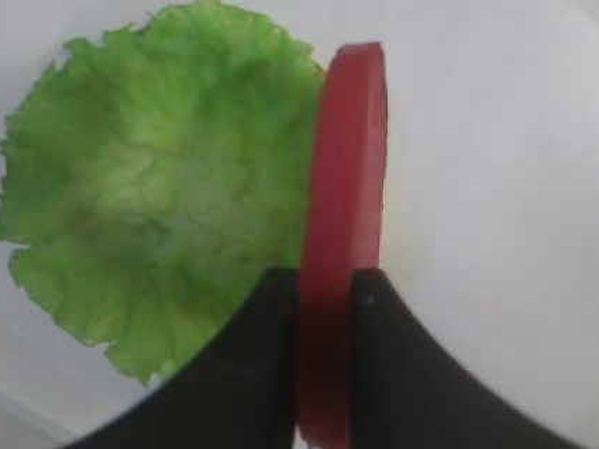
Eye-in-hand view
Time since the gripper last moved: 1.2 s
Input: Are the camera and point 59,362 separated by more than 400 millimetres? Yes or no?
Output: No
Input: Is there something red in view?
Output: Yes, there is.
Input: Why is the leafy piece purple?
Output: It isn't purple; it's green.
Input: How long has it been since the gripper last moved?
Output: It has been 1.2 s since the gripper last moved.
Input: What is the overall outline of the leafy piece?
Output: Roughly round, with ruffled edges
